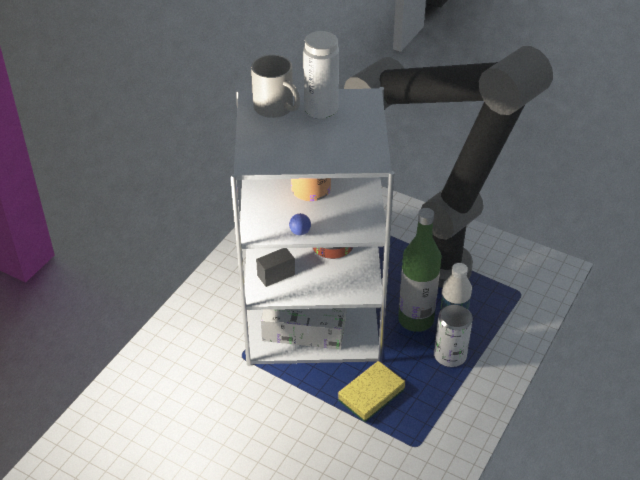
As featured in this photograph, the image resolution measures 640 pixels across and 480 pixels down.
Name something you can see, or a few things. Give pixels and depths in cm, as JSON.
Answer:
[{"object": "sponge", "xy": [371, 391], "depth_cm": 196.9}, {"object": "mug", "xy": [273, 86], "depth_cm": 176.9}]

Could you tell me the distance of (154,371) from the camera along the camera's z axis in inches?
80.29

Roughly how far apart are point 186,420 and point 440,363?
0.52m

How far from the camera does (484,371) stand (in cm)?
203.8

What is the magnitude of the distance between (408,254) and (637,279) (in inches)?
66.92

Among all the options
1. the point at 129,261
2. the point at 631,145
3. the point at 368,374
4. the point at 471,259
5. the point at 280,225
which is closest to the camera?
the point at 280,225

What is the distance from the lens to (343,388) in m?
1.98

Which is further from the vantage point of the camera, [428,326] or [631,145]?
[631,145]

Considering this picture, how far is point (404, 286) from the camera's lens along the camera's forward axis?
2043 millimetres

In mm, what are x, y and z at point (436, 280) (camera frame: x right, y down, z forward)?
(233, 81, 2026)

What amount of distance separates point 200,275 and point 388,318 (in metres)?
0.43

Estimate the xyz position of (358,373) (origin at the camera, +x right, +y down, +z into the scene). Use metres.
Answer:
(0.077, 0.268, 2.033)

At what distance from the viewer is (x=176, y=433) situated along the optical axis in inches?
76.04

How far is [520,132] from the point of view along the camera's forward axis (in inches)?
157.69

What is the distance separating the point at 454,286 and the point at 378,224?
253 millimetres

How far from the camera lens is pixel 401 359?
205.9 cm

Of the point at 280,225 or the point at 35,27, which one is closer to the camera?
the point at 280,225

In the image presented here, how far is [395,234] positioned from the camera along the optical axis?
2.32m
